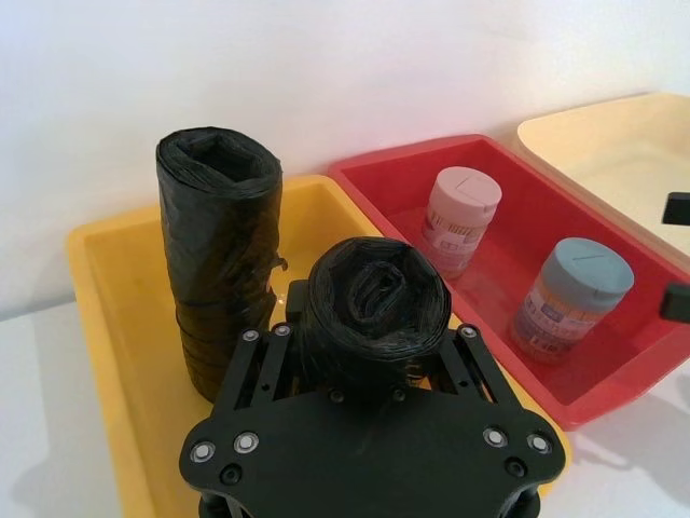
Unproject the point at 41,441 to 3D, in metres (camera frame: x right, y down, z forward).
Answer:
(-0.166, 0.099, 0.230)

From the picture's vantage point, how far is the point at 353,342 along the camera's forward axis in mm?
118

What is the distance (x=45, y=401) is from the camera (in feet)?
0.807

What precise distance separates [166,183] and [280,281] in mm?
189

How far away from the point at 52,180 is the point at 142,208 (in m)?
0.053

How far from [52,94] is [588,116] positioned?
55.0cm

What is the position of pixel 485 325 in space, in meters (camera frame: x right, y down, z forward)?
(0.082, 0.038, 0.246)

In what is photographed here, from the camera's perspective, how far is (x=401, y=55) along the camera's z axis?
31.9 cm

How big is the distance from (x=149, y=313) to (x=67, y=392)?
0.226ft

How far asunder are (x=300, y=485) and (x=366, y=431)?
2.1 cm

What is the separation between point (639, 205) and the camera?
53.7 cm

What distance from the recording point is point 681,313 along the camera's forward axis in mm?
193

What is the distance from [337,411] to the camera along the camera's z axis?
0.114m

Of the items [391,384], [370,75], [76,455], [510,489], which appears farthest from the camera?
[370,75]

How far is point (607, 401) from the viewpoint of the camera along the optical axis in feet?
0.720

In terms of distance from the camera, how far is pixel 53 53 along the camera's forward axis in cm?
19.9

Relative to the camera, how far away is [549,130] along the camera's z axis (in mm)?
481

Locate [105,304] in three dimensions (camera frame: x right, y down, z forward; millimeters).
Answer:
(-138, 26, 243)

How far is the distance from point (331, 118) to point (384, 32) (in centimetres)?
6.9

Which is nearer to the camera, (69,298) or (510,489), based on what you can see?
(510,489)

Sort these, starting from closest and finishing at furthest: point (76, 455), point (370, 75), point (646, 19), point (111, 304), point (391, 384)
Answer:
point (391, 384) → point (76, 455) → point (111, 304) → point (370, 75) → point (646, 19)

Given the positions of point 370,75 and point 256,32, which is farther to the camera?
point 370,75

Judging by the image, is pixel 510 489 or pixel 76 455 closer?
pixel 510 489
